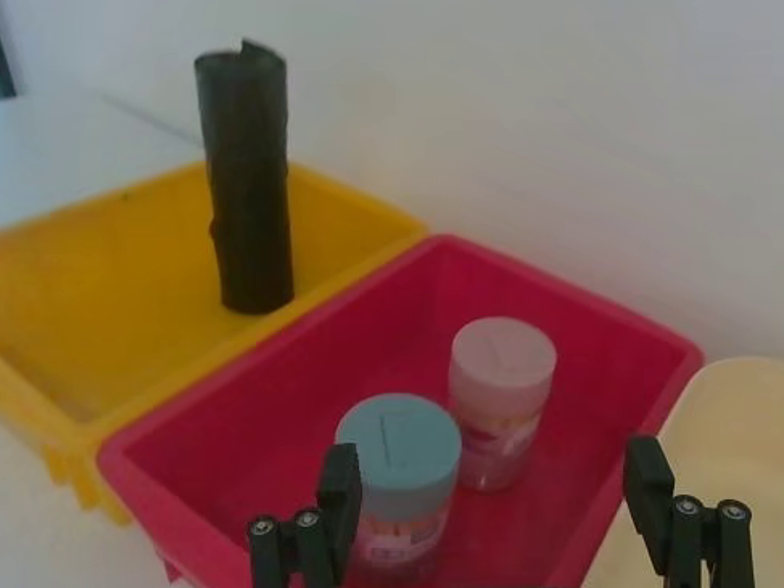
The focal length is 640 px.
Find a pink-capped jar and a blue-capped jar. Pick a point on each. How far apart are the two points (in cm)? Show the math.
Pink-capped jar: pixel (504, 395), depth ~ 28.7 cm
Blue-capped jar: pixel (400, 459), depth ~ 24.2 cm
Offset across the image ~ 4.7 cm
Depth offset = 28.7 - 24.2 = 4.5 cm
Total distance = sqrt(offset across the image**2 + depth offset**2) = sqrt(4.7**2 + 4.5**2) = 6.5 cm
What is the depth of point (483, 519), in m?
0.32
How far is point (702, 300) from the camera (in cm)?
40.9
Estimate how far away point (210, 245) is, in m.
0.46
